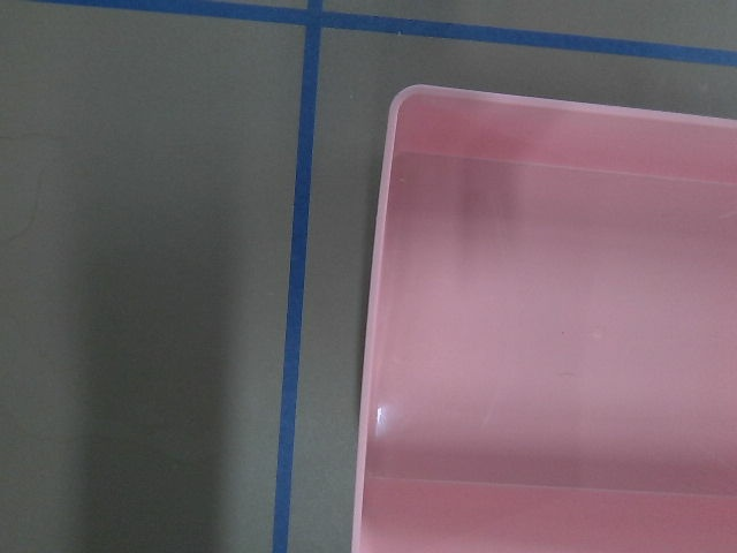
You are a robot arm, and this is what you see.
How far away does the surface at column 306, row 430 sit from the point where this was shot?

about 35.7 centimeters

distance from camera to the surface at column 431, row 190?

about 35.2 centimeters

How far into the scene is the surface at column 12, row 332, counting from the camera?

about 34.4 centimeters

the camera and the surface at column 169, row 492 less than 50 centimeters apart?

yes

How far away does the surface at column 445, row 141 sit from the point where this was shot?

about 32.8 centimeters

Would you say the surface at column 669, row 184 sits under 50 centimeters away from the camera?

yes

Depth estimate for the surface at column 647, row 92, please.

about 36.2 centimeters

Measure how far the surface at column 12, row 332 and the surface at column 169, row 492 are from each other.

about 14.6 centimeters

